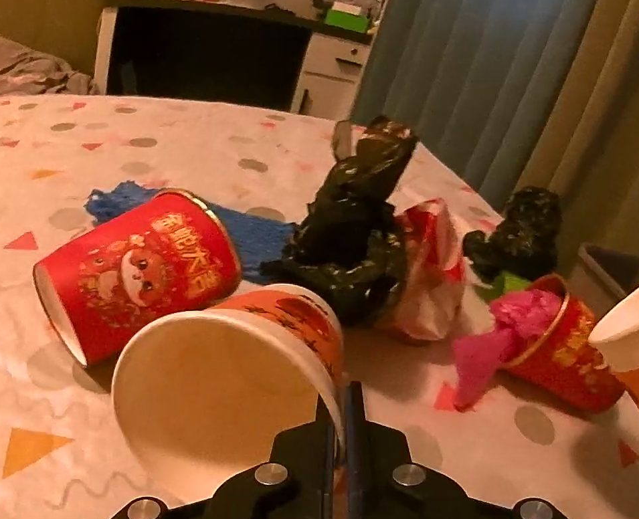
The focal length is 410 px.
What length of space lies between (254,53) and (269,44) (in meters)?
0.070

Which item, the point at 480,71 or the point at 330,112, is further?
the point at 330,112

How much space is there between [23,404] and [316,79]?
1380 mm

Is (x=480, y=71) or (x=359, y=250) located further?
(x=480, y=71)

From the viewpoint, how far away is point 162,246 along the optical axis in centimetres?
16.8

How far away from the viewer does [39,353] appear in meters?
0.161

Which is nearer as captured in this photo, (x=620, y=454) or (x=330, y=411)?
(x=330, y=411)

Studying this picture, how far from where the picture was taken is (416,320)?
0.211 m

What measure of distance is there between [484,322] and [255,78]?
4.487 ft

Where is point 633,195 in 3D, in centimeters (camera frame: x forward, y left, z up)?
(45.9, -45.2, 10.5)

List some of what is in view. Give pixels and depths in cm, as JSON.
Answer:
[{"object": "tipped orange paper cup", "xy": [239, 378], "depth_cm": 13.5}]

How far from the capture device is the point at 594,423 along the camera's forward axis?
0.699ft

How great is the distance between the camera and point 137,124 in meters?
0.443

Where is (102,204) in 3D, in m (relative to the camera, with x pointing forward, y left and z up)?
(0.260, 0.154, 0.041)

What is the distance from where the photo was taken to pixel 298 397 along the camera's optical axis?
0.138 metres

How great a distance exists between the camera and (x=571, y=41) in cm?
50.3

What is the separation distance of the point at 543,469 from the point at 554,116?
0.575m

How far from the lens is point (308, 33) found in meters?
1.257
